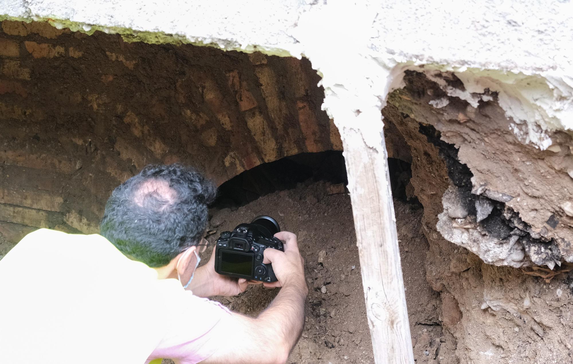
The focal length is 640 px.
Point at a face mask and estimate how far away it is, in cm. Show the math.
Pixel: (193, 268)
Opposite edges: (182, 287), (196, 250)
Span in the image = sqrt((196 - 182)^2 + (287 - 250)^2) = 40 px
True span ≈ 8.0 cm
Distance = focal length * true span / span in the image = 640 * 8.0 / 40 = 128.0 cm
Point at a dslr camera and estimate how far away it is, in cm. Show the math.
Pixel: (247, 250)
Opposite edges: (220, 274), (278, 223)
Span in the image = sqrt((278 - 220)^2 + (274 - 223)^2) = 77 px
True span ≈ 16.3 cm
Distance = focal length * true span / span in the image = 640 * 16.3 / 77 = 135.5 cm
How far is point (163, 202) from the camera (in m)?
1.117
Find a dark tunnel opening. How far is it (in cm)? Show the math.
Pixel: (303, 176)
Opposite edges: (220, 185), (411, 171)
Span in the image = sqrt((411 - 220)^2 + (185 - 171)^2) = 192 px
True span ≈ 63.4 cm
Distance = focal length * true span / span in the image = 640 * 63.4 / 192 = 211.3 cm
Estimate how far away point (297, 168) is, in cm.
214.9
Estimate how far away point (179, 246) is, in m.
1.129
